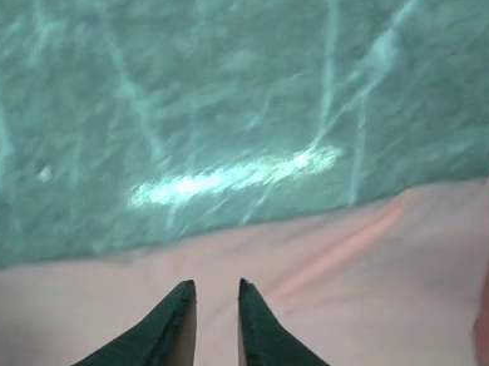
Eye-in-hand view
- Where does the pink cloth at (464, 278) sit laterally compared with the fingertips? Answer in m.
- 0.120 m right.
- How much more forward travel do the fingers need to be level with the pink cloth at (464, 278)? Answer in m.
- 0.058 m.
